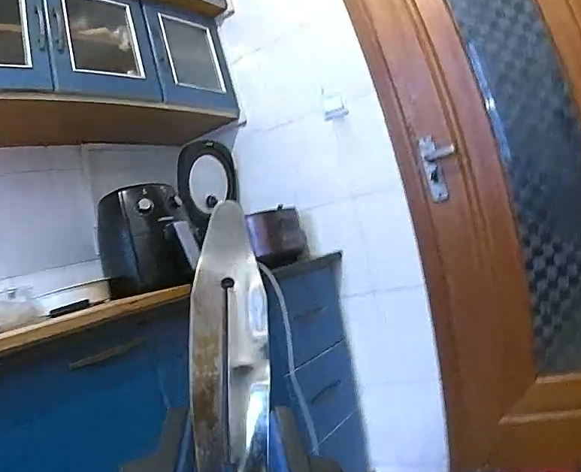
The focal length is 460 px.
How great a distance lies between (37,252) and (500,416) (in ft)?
4.661

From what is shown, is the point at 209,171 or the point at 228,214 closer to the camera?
the point at 228,214

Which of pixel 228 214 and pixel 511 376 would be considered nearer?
pixel 228 214

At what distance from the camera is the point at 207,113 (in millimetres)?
1446

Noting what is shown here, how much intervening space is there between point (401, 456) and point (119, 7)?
168.8cm

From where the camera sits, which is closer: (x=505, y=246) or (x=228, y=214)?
(x=228, y=214)

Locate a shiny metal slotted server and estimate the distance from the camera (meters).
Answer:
(231, 354), 0.120 meters

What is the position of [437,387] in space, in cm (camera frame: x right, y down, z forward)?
(46.7, 45.0, 132.3)

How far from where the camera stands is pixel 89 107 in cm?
109.5

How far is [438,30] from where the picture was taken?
119.8 cm

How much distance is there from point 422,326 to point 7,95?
4.187 ft

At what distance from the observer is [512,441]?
1158 millimetres

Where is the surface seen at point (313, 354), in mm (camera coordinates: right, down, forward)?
(69, 331, 1271)

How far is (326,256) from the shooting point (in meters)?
1.391

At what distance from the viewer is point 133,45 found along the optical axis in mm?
1218

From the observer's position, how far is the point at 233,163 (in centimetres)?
162.8

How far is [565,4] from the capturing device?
3.298ft

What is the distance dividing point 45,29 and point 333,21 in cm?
86.5
